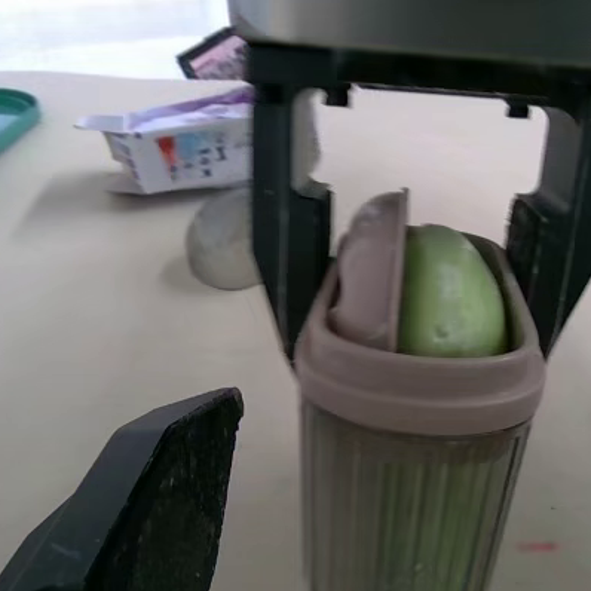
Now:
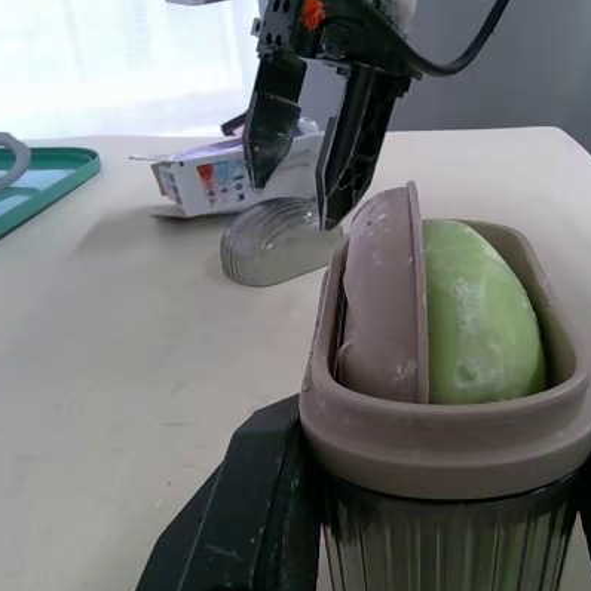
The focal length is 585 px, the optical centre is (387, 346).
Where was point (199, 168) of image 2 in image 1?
[159, 141]
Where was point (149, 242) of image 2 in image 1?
[102, 221]
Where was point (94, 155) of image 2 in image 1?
[31, 100]
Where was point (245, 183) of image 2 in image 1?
[212, 157]
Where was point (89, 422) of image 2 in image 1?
[41, 470]
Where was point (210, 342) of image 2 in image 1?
[177, 362]
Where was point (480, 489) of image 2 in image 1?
on the gripper
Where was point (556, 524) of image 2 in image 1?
on the gripper
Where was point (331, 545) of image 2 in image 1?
on the gripper
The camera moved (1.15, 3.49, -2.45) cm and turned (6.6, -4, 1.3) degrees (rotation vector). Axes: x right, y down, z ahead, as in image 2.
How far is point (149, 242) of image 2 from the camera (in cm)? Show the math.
Same point in image 1: (102, 221)
Lens distortion: small
Without the rotation = (102, 221) rotated by (-6.6, 4, -1.3) degrees = (153, 298)
Disparity in y = 298 - 242 = 56 px
Pixels from centre = 298 - 346 = -48 px
Depth = (focal length * move down - pixels from centre * move ahead) / disparity = (585 * 3.49 - (-48) * (-2.45)) / 56 = (2041.65 - 117.6) / 56 = 1924.05 / 56 = 34.4 cm
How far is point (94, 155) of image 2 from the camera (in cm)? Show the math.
Same point in image 1: (31, 100)
Lens distortion: too large to triangulate
Depth by eye ≈ 46.4 cm
